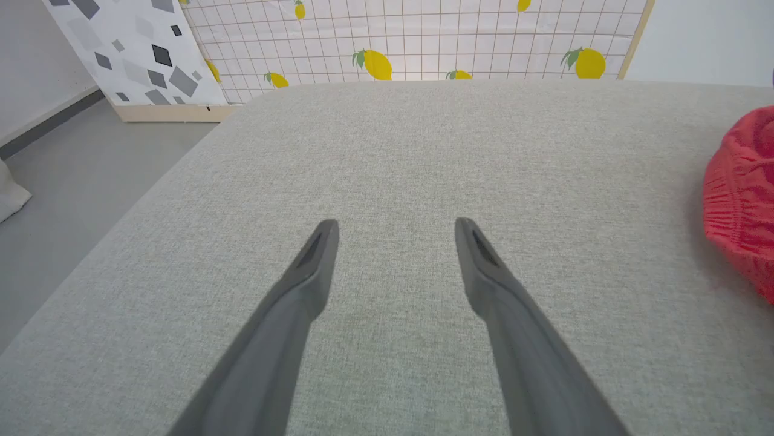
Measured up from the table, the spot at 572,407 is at 0.104 m.
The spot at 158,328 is 0.000 m above the table.
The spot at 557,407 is 0.103 m above the table.
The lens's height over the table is 0.168 m.
